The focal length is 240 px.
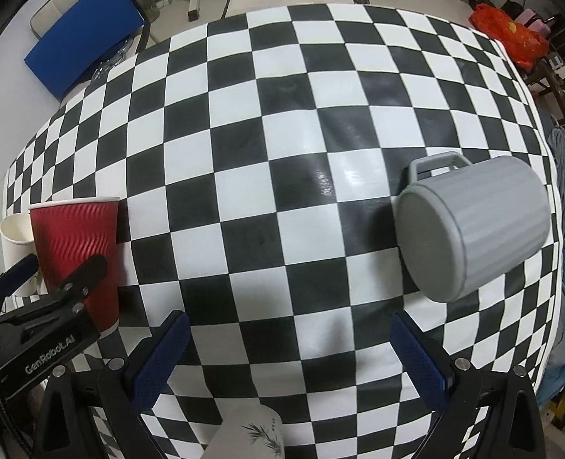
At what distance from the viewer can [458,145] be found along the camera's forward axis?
6.64 inches

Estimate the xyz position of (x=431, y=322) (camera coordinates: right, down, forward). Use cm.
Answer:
(13.2, 8.0, 16.9)

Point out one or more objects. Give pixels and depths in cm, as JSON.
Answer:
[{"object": "grey ribbed plastic mug", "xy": [472, 226], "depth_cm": 9.7}]

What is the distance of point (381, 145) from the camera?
172mm

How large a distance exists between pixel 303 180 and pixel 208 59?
15.7 cm

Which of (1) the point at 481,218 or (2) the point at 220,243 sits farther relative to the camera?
(2) the point at 220,243

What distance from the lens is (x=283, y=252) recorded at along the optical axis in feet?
0.576

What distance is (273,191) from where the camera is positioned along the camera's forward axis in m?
0.176

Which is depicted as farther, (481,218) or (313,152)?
(313,152)

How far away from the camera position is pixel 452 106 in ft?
0.552

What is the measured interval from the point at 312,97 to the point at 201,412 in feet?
1.027

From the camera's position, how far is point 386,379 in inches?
6.70

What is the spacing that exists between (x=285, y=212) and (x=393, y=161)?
97 millimetres

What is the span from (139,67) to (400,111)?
27.3 centimetres

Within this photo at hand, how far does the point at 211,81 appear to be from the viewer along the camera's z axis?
0.180 metres

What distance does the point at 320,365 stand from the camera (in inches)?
6.83

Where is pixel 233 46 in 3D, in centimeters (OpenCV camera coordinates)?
(-4.9, -18.1, 17.9)

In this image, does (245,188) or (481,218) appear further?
(245,188)
